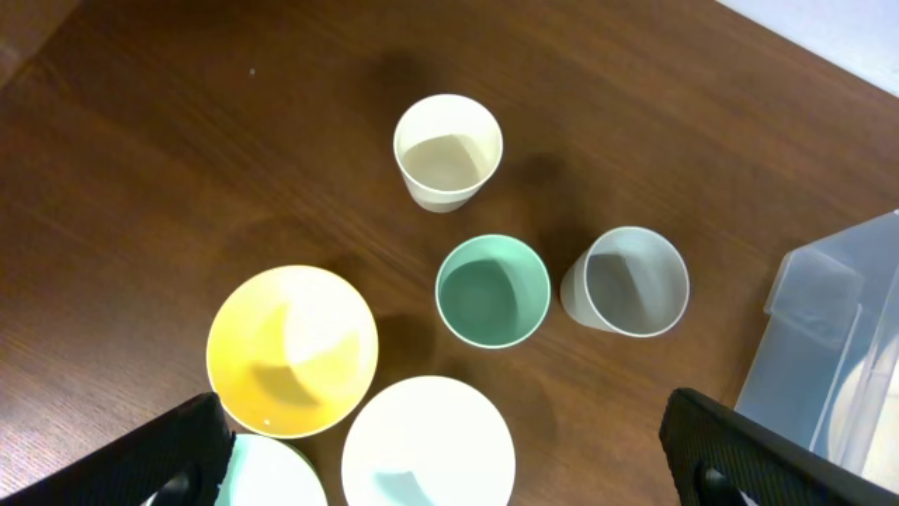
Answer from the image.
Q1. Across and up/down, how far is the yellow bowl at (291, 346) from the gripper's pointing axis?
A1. Left by 12.8 cm / down by 15.6 cm.

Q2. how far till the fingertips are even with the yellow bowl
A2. Approx. 22.6 cm.

